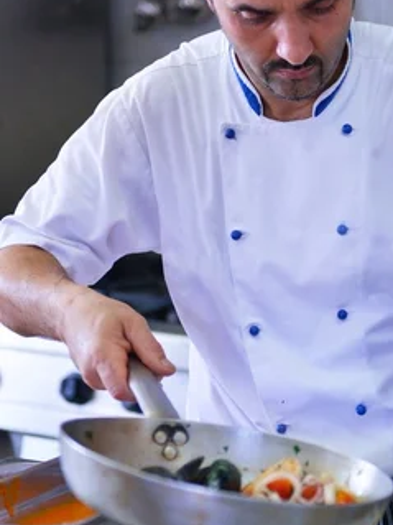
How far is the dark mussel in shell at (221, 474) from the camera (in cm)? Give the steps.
Edges: (206, 477), (241, 477)
Actual span ≈ 3.4 cm
Span in pixels = 241 - 206 = 35 px
Focal length ≈ 1430 px
Depth = focal length * actual span / span in pixels = 1430 * 3.4 / 35 = 138.9 cm
